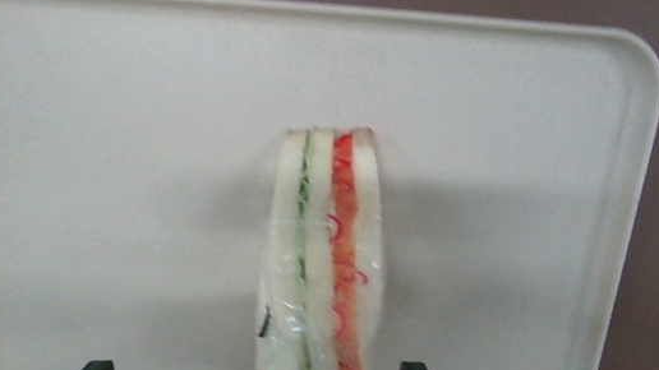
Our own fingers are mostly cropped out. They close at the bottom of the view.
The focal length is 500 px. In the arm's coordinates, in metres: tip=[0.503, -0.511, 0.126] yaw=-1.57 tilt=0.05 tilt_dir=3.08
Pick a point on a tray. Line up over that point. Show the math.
Tray: pixel (109, 124)
Going straight down, the gripper lands at: (272, 290)
Offset right in the picture ~ -0.088 m
Offset up in the picture ~ 0.076 m
Picture right, in the arm's axes = (cos(yaw), sin(yaw)) = (cos(-1.57), sin(-1.57)) = (0.001, -1.000)
Picture up, in the arm's axes = (-sin(yaw), cos(yaw)) = (1.000, 0.001)
Move = offset right * picture right + offset up * picture up = -0.088 * (0.001, -1.000) + 0.076 * (1.000, 0.001) = (0.076, 0.088) m
Goal = tip + move = (0.503, -0.511) + (0.076, 0.088) = (0.579, -0.423) m
Distance to move = sqrt(0.076**2 + 0.088**2) = 0.116 m
Lined up before moving (within 0.02 m)? 0.116 >= 0.02, so no
